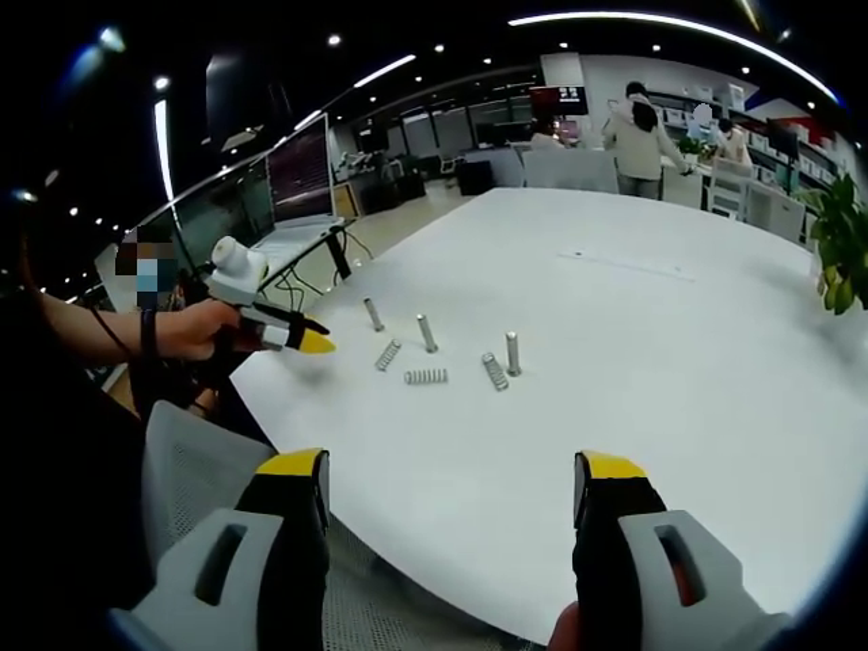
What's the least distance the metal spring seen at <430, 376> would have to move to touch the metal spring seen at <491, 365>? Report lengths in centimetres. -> around 4.5 cm
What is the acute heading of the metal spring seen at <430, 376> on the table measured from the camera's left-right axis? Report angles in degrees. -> around 11°
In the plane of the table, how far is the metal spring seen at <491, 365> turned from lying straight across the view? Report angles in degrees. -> around 78°
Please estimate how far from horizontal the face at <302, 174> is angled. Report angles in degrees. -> around 77°
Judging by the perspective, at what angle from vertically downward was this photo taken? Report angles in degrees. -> around 54°
